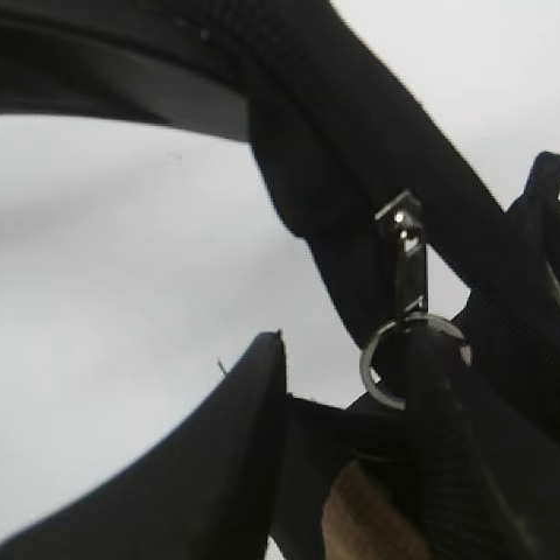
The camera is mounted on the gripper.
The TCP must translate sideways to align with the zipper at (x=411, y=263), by 1.2 centimetres to the right.
